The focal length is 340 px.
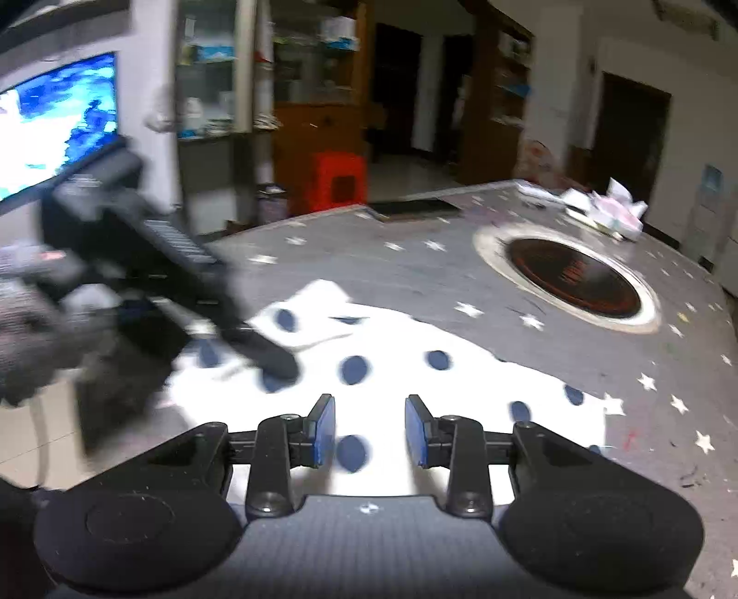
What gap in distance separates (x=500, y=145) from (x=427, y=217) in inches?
148.61

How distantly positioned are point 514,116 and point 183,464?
14.933 ft

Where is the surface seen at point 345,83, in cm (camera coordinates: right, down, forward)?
(-16.4, -170.2, 205.6)

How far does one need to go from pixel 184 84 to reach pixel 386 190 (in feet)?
7.262

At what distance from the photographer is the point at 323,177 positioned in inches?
73.74

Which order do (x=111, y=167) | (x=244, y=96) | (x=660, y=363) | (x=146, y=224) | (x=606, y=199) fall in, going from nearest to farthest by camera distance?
(x=146, y=224) → (x=111, y=167) → (x=660, y=363) → (x=606, y=199) → (x=244, y=96)

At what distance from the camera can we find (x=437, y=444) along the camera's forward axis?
0.093 metres

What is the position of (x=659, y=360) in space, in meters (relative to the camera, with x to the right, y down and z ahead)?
(0.335, 0.047, 0.286)

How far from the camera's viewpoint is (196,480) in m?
0.057

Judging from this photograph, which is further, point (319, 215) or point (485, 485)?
point (319, 215)

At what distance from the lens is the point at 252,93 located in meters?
1.330

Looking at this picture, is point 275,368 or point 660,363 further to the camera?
point 660,363

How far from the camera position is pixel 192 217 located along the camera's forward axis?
1732 millimetres

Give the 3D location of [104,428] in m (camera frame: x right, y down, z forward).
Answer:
(-0.189, 0.078, 0.182)

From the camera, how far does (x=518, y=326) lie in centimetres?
31.7

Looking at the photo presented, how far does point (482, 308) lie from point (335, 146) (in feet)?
7.191

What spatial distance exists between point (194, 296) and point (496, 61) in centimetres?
405.6

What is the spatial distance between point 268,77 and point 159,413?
200.3 cm

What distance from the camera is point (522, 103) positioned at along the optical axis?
331.4cm

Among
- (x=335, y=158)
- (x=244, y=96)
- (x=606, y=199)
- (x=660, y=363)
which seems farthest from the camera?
(x=335, y=158)

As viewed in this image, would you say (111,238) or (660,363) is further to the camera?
(660,363)

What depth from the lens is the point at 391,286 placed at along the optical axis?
35.9cm

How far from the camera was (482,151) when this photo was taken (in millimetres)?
3404
